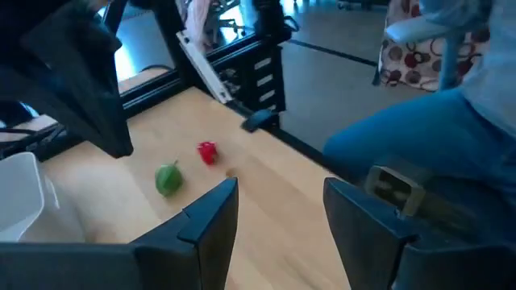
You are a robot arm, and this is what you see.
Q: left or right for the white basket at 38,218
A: Pretty sure it's left.
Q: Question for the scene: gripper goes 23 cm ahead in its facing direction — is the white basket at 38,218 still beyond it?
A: no
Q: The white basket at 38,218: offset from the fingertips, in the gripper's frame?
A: The gripper should go 20.4 cm left, 8.0 cm down and 9.4 cm forward.
